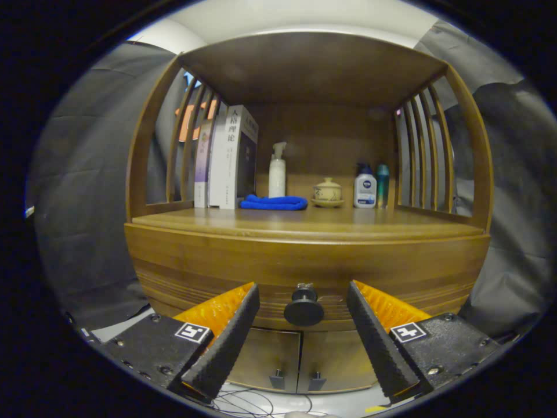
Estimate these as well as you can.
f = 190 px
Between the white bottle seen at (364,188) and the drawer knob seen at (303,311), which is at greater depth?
the white bottle
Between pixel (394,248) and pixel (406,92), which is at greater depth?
pixel (406,92)
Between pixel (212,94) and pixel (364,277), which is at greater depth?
pixel (212,94)
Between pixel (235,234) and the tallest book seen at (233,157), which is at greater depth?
the tallest book seen at (233,157)
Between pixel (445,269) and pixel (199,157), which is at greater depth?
pixel (199,157)
